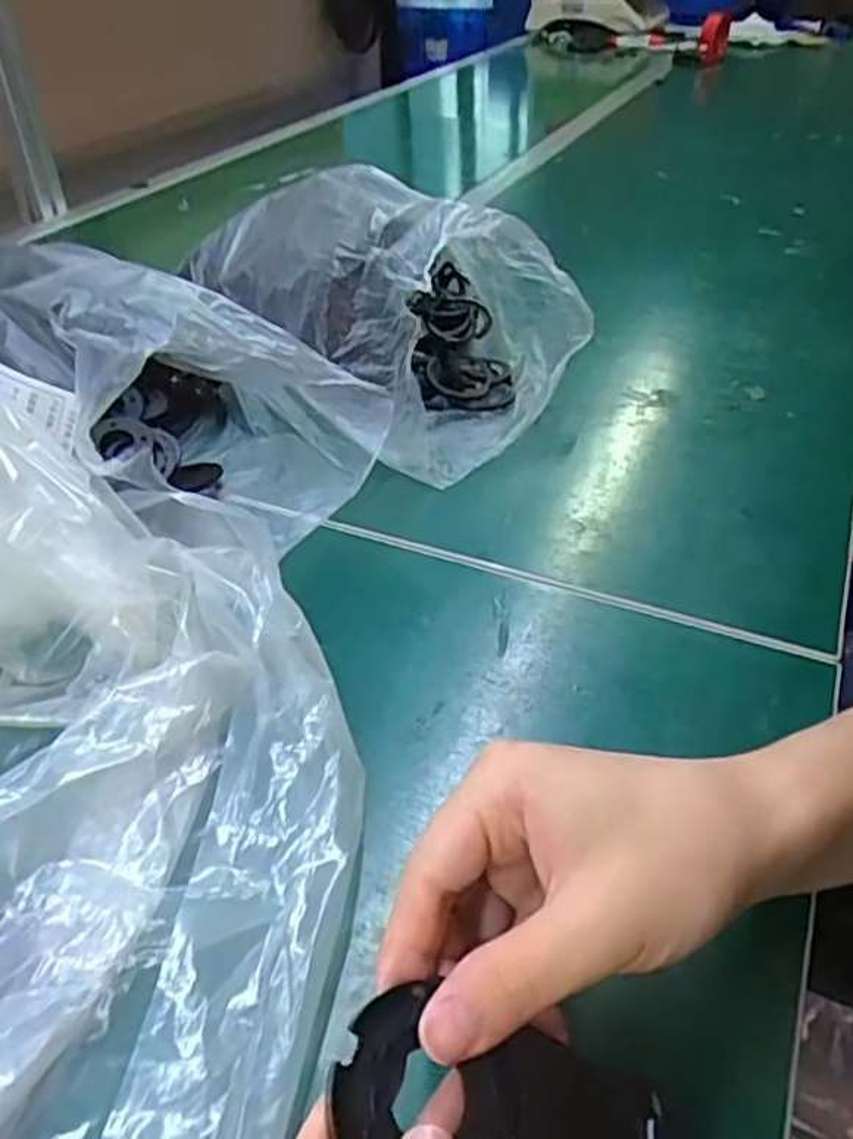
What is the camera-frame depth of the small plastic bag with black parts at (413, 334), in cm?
62.1
